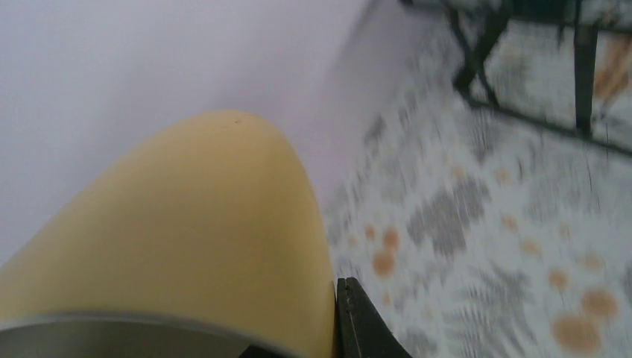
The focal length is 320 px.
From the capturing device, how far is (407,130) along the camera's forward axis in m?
0.527

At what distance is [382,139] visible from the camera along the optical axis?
1.815 feet

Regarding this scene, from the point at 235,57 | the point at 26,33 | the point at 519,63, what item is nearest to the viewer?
the point at 26,33

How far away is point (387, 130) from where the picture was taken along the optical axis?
0.551 m

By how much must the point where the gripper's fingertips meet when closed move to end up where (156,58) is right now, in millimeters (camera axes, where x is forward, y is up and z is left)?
(224, 153, 162)

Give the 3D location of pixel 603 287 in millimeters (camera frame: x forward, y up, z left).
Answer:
(338, -116, -303)

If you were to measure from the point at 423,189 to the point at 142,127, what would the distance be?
1.255 ft

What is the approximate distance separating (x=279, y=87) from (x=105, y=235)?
377 mm

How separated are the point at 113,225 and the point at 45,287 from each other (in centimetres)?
1.5

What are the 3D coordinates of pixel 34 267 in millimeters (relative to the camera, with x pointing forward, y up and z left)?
(62, -17, 54)

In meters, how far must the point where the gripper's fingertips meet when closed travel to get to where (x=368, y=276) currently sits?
0.443

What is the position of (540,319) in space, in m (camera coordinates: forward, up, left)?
(0.365, -0.162, -0.255)

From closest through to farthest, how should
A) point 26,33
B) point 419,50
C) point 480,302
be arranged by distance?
point 26,33 → point 480,302 → point 419,50

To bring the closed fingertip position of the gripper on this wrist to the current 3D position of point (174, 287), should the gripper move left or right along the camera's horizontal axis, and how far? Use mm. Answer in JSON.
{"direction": "left", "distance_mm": 28}

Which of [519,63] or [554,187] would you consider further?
[519,63]

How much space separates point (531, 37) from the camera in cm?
43.7

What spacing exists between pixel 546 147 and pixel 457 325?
0.253 metres

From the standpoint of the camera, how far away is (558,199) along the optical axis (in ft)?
1.243

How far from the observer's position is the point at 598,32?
0.623 ft

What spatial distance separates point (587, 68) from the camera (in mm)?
225

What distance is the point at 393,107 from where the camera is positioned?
1.812 feet

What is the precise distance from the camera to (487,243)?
1.367 ft

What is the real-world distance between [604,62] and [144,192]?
507 mm

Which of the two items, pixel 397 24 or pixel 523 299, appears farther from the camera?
pixel 397 24

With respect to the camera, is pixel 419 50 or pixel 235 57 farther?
pixel 419 50

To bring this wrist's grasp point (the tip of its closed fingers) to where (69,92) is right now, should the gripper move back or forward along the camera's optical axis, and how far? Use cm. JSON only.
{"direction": "forward", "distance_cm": 19.5}

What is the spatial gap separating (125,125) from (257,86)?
154 mm
